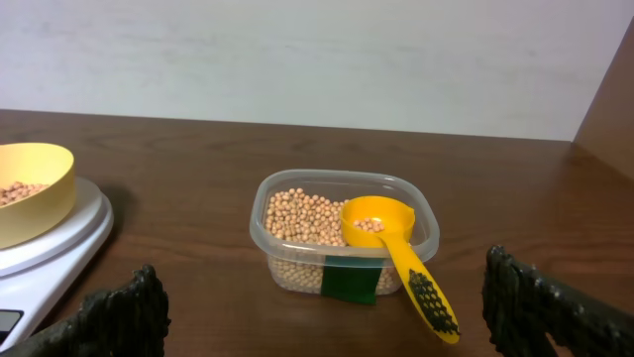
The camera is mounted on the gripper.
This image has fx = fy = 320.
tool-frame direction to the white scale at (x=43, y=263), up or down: down
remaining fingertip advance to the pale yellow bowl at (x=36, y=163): 22.2 centimetres
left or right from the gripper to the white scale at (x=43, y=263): left
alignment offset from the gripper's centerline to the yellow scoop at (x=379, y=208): 6.2 centimetres right, 8.4 centimetres down
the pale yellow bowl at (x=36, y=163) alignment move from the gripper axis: 28.0 centimetres left, 4.9 centimetres down
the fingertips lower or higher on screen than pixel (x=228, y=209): lower
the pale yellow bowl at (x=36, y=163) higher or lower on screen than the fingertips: higher
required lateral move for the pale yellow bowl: left
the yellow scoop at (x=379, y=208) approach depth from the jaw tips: 19.6 centimetres
